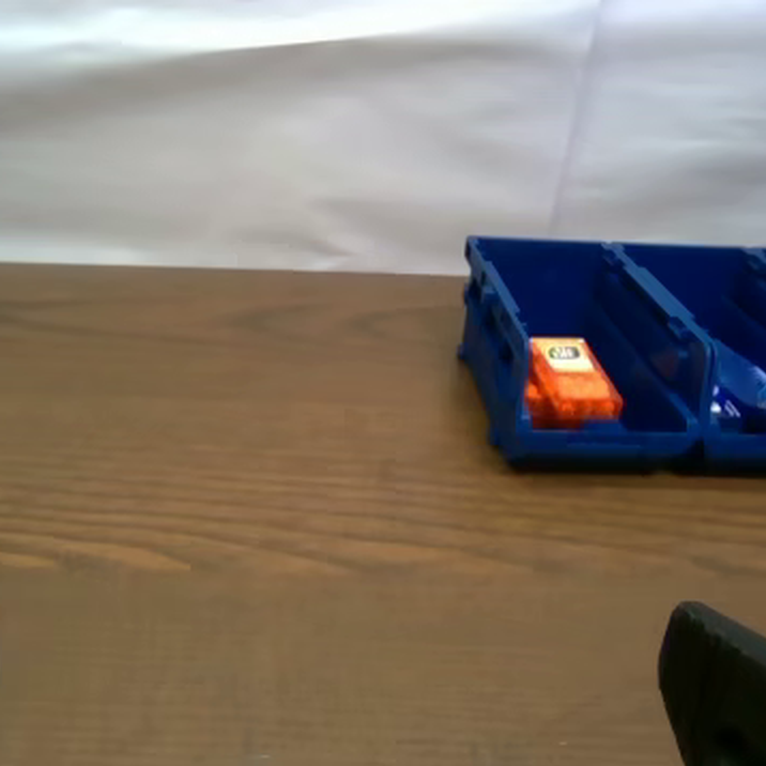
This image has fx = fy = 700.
**Give me the side offset to the orange pack, measured from the fingertips. Use inches. Digits only. Positive means right.**
+4.9

**With 9 in more along my pointing direction, would I still be short of the orange pack?**
yes

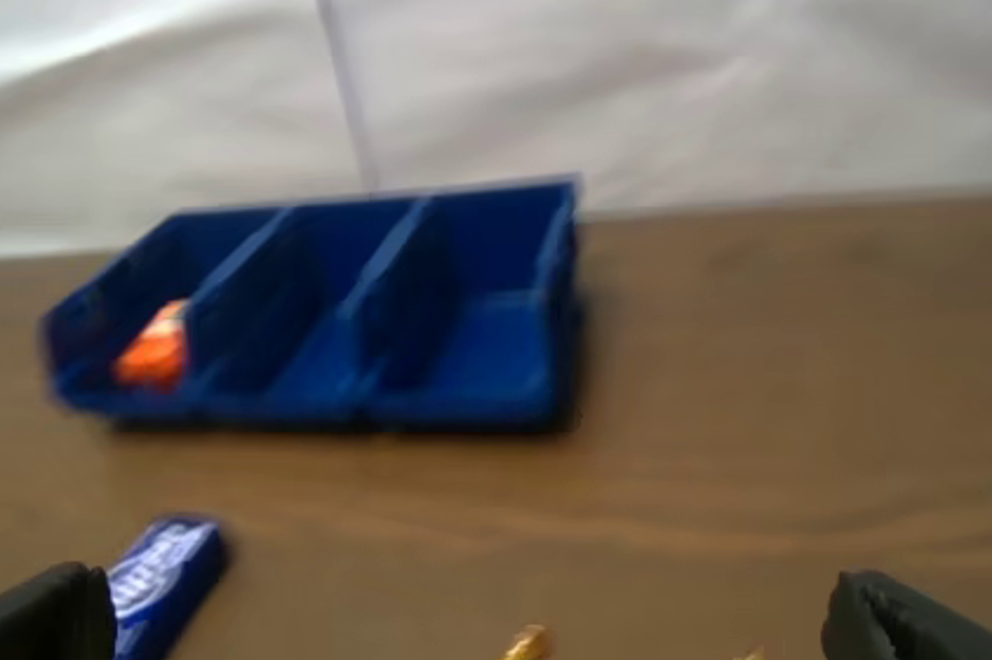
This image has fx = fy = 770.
**Give me the side offset to the blue tray located at 379,313, measured from the fingertips. Use inches. Digits only. Positive means right.**
-2.2

**With 20 in more along my pointing direction, would I still be short of the blue tray located at 379,313?**
no

